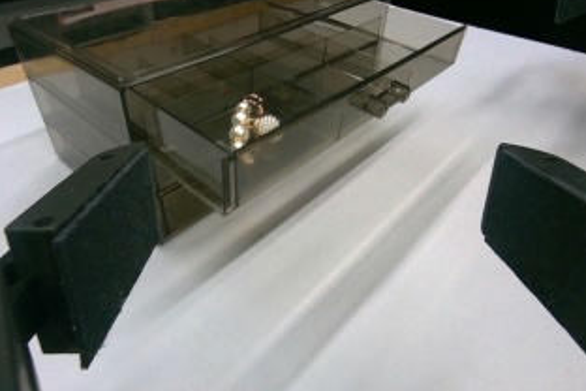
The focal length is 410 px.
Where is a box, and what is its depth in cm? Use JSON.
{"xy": [231, 68], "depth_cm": 23.7}
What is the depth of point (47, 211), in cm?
6.7
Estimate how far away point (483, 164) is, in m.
0.32
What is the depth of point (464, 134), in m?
0.36
